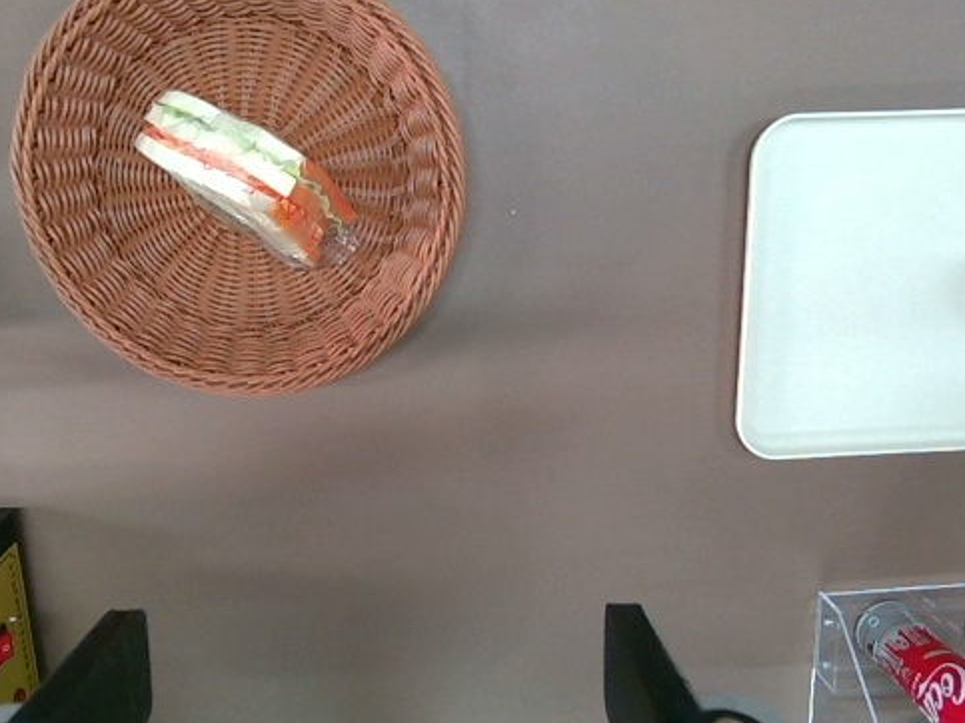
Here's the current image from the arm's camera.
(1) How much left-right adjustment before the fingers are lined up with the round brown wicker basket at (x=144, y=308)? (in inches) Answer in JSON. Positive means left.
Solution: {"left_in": 7.5}
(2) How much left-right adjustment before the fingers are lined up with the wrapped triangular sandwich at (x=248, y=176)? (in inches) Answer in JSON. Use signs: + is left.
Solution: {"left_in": 3.6}
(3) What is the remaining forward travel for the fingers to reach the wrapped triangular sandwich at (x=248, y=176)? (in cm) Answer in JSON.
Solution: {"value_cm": 30.8}
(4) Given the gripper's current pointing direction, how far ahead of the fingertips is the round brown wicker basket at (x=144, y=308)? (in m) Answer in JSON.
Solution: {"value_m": 0.400}
